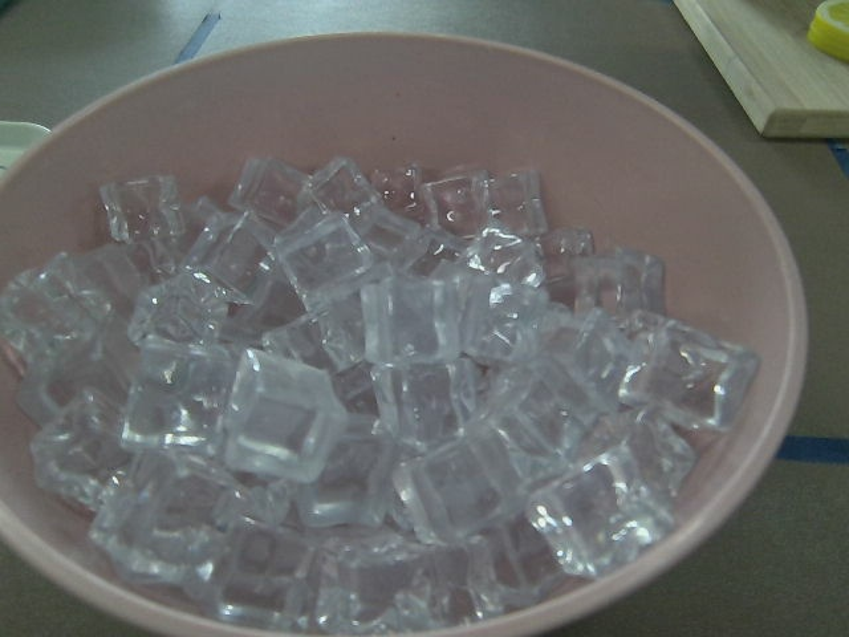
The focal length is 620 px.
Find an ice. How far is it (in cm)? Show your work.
Pixel: (284, 421)
Edges: (267, 474), (301, 363)
Size in the image = sqrt((301 - 267)^2 + (474 - 363)^2) = 116 px
Actual size ≈ 2.6 cm
Distance from the camera = focal length * actual size / size in the image = 620 * 2.6 / 116 = 13.9 cm
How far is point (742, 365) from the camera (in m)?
0.138
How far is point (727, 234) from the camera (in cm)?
15.9
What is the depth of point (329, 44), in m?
0.206
